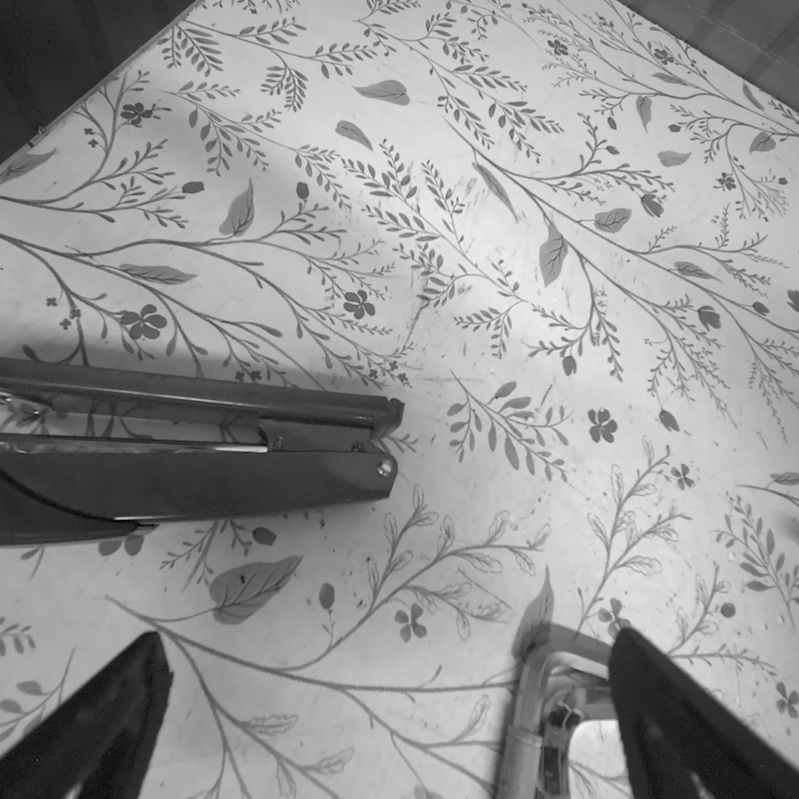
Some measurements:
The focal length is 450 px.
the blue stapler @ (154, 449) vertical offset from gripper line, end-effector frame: up by 0.3 inches
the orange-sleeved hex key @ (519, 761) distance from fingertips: 3.9 inches
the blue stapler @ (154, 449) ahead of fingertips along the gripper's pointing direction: 2.5 inches
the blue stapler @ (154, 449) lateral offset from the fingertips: left by 2.9 inches
